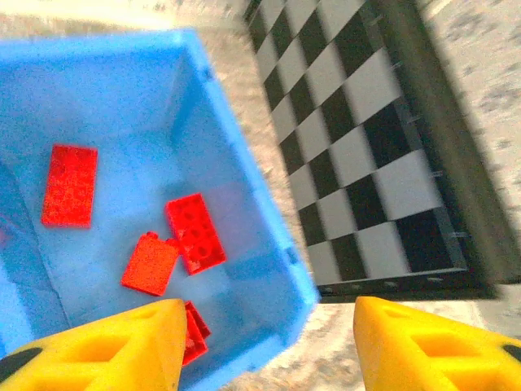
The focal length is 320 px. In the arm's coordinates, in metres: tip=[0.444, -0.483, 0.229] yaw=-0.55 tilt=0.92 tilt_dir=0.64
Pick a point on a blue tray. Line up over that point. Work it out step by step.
Blue tray: at (260, 204)
Going straight down, the gripper lands at: (161, 321)
Error right in the image ≈ 0.037 m
Error up in the image ≈ 0.070 m
Image right, in the arm's axes = (cos(yaw), sin(yaw)) = (cos(-0.55), sin(-0.55)) = (0.853, -0.523)
Image up, in the arm's axes = (-sin(yaw), cos(yaw)) = (0.523, 0.853)
Move = error right * image right + error up * image up = 0.037 * (0.853, -0.523) + 0.070 * (0.523, 0.853) = (0.068, 0.040) m
New position = tip + move = (0.444, -0.483) + (0.068, 0.040) = (0.512, -0.443) m
Distance to move = sqrt(0.068^2 + 0.040^2) = 0.079 m
Lined up before moving (within 0.02 m)? 0.079 >= 0.02, so no
